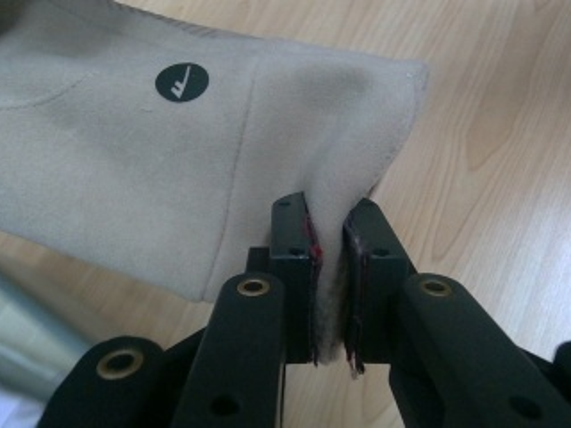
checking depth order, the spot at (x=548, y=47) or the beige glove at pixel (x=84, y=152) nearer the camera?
The beige glove at pixel (x=84, y=152) is closer.
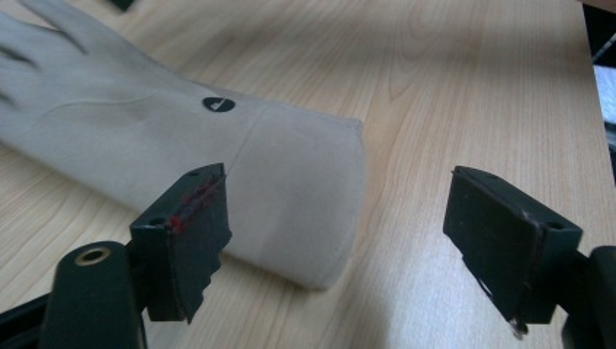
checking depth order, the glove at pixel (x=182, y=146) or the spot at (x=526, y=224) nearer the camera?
The spot at (x=526, y=224) is closer.
